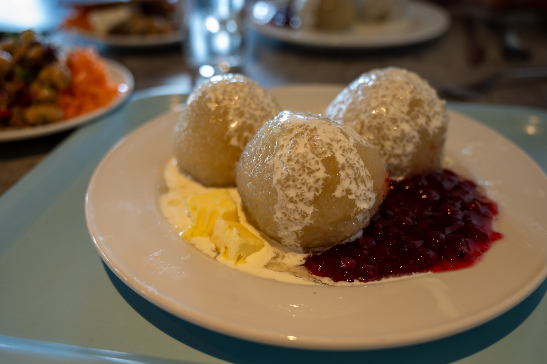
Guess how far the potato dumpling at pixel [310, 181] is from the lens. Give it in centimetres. 22.0 centimetres
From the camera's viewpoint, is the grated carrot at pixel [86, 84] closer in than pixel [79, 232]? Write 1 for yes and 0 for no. 0
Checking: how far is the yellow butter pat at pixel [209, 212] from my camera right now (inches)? 9.4 inches
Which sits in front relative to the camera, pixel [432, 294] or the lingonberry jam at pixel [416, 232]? pixel [432, 294]
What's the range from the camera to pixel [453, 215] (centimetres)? 24.3 centimetres
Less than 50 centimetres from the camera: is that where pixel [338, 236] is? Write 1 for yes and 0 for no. 1
